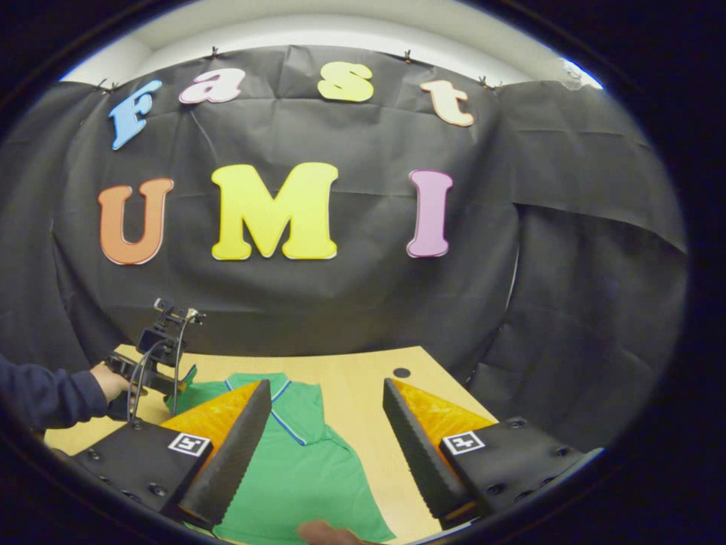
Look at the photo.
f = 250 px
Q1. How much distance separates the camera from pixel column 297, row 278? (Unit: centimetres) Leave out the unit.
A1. 66.5

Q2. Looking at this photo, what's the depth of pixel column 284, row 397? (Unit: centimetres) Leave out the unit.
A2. 50.9

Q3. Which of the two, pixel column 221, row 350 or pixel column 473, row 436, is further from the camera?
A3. pixel column 221, row 350

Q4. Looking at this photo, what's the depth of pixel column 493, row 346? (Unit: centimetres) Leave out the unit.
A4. 89.5

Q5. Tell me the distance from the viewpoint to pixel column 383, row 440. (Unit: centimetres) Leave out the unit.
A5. 39.5

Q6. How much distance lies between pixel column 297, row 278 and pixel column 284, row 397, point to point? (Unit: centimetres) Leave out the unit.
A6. 37.2

